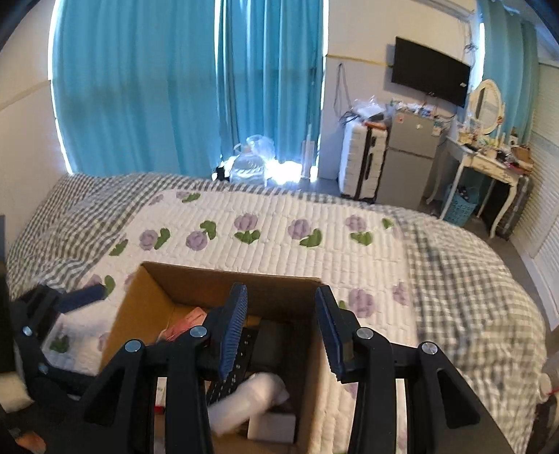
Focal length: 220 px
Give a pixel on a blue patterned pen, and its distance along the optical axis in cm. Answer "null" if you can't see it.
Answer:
null
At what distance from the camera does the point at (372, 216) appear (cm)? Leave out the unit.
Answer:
43.0
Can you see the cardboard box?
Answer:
Yes.
